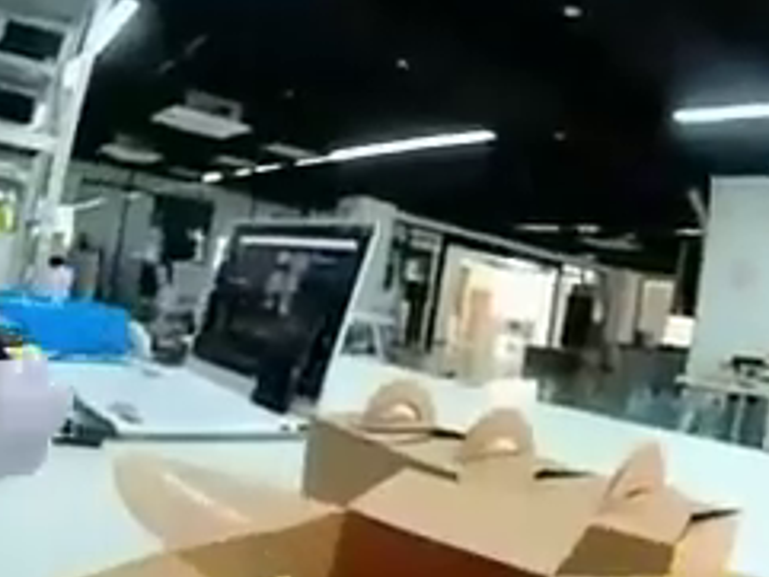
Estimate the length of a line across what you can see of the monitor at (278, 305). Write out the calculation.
Actual size ≈ 22.0 cm
Edges: (251, 381), (308, 225)
Size in the image = sqrt((308 - 251)^2 + (381 - 225)^2) = 166 px
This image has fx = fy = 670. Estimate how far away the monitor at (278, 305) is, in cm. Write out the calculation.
Depth = focal length * actual size / size in the image = 670 * 22.0 / 166 = 88.8 cm
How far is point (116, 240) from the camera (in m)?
5.39
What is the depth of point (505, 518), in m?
0.28
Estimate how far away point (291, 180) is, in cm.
555.5
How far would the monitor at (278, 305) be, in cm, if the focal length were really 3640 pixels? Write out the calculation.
Depth = focal length * actual size / size in the image = 3640 * 22.0 / 166 = 482.4 cm
